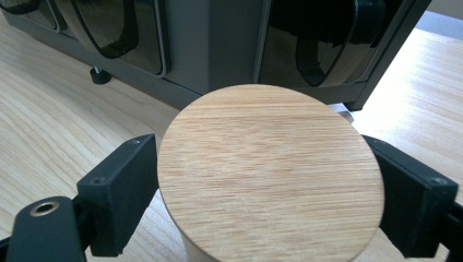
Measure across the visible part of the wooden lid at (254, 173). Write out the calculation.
True size ≈ 6.0 cm
Edge pixels: (158, 173), (379, 173)
Size in pixels = 379 - 158 = 221 px
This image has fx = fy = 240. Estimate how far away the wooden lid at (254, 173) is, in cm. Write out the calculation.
Depth = focal length · true size / size in pixels = 240 · 6.0 / 221 = 6.5 cm
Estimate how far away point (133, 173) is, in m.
0.077
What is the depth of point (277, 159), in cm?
6.6
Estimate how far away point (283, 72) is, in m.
0.175
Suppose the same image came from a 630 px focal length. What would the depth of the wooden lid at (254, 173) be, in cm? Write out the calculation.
Depth = focal length · true size / size in pixels = 630 · 6.0 / 221 = 17.1 cm
